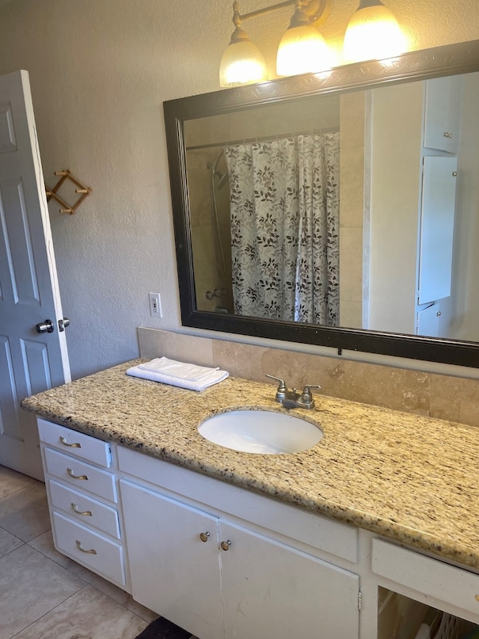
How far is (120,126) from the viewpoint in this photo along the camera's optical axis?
214cm

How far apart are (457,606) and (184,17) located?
201 centimetres

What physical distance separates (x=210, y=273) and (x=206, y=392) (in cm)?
49

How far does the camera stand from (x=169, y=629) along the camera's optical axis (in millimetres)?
1775

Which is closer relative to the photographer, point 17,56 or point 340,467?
point 340,467

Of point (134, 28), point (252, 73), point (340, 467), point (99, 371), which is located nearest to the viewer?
point (340, 467)

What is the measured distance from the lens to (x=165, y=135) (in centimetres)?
199

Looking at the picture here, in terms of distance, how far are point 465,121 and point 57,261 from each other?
202 cm

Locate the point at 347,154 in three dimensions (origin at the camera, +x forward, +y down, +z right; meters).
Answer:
(1.60, -0.53, 0.35)

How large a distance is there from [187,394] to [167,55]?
1309mm

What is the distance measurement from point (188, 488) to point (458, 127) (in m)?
1.30

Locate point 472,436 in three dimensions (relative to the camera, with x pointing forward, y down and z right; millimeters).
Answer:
(1437, 341, 678)

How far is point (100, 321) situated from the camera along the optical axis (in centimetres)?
249

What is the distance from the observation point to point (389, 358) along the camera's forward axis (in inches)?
64.7

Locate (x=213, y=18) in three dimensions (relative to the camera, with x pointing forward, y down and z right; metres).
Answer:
(1.77, -1.07, -0.09)

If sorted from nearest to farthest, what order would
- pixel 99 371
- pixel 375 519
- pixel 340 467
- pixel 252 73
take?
pixel 375 519 → pixel 340 467 → pixel 252 73 → pixel 99 371

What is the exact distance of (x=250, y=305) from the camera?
1935 millimetres

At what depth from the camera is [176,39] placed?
74.1 inches

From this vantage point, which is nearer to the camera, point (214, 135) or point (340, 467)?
point (340, 467)

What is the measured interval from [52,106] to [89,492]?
1.79 m

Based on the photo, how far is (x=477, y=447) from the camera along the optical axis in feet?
4.49

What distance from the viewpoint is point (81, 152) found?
2.32m
